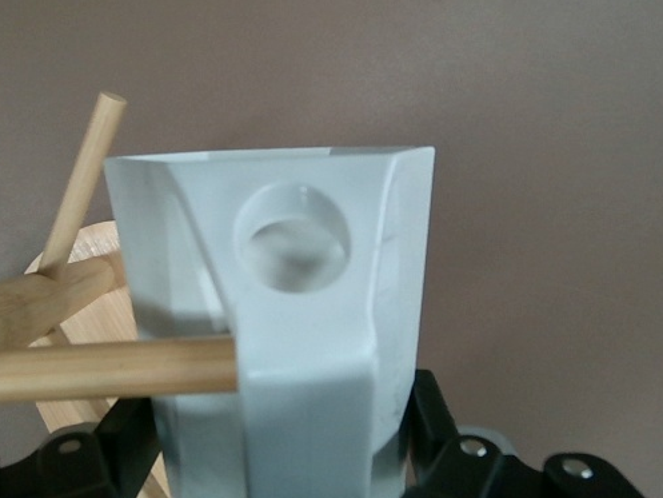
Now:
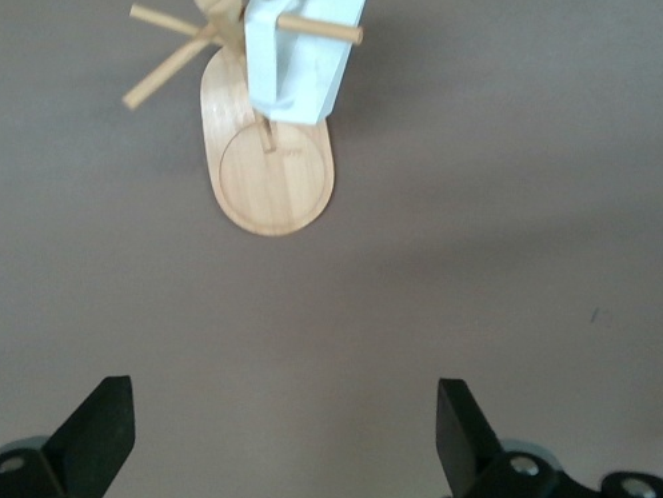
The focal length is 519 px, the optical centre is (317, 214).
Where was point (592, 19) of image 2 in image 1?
[538, 51]
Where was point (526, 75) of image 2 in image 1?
[487, 148]
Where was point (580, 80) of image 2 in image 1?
[553, 132]
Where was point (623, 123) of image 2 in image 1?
[620, 168]
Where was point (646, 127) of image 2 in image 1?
[645, 164]
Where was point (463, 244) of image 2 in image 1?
[492, 408]
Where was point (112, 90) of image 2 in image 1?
out of view
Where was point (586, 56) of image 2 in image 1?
[548, 100]
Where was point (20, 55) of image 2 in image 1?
out of view
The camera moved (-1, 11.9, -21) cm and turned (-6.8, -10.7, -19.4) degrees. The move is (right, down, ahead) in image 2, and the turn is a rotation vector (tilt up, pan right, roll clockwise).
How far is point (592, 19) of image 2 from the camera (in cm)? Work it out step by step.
In image 1: (538, 51)
Lens distortion: small
With the camera's turn undone = (538, 51) rotated by (6.8, 10.7, 19.4) degrees = (737, 73)
Disparity in x = 737 − 592 = 145 px
Pixels from centre = 737 − 317 = 420 px
Depth = (focal length × move right − pixels from centre × move ahead) / disparity = (519 × (-1) − 420 × (-21)) / 145 = (-519 − (-8820)) / 145 = 8301 / 145 = 57.2 cm
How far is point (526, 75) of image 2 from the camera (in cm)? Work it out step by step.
In image 1: (487, 148)
Lens distortion: small
With the camera's turn undone = (487, 148) rotated by (6.8, 10.7, 19.4) degrees = (630, 161)
Disparity in x = 630 − 526 = 104 px
Pixels from centre = 630 − 317 = 313 px
Depth = (focal length × move right − pixels from centre × move ahead) / disparity = (519 × (-1) − 313 × (-21)) / 104 = (-519 − (-6573)) / 104 = 6054 / 104 = 58.2 cm
